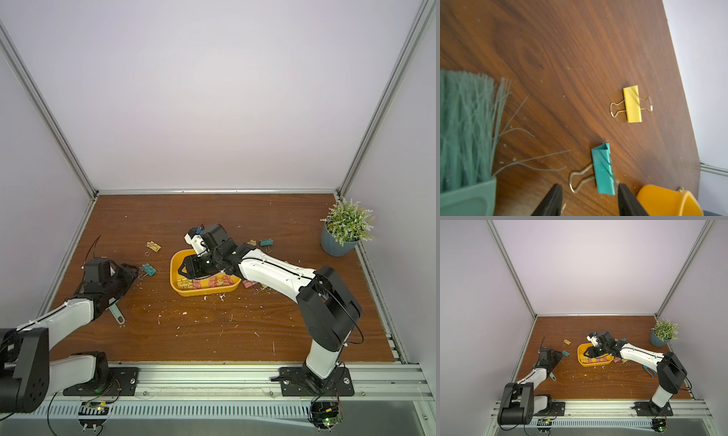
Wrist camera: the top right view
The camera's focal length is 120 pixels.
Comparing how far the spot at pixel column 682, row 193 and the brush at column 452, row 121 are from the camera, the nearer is the brush at column 452, row 121.
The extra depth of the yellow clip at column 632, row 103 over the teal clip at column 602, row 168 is 4.6 cm.
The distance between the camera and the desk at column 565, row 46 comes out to 13.1 cm.
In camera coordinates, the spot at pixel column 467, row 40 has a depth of 8.4 cm.
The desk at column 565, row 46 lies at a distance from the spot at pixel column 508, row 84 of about 6.7 cm.
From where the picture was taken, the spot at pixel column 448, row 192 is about 6.9 cm away.
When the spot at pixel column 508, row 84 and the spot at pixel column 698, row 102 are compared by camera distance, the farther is the spot at pixel column 698, row 102.
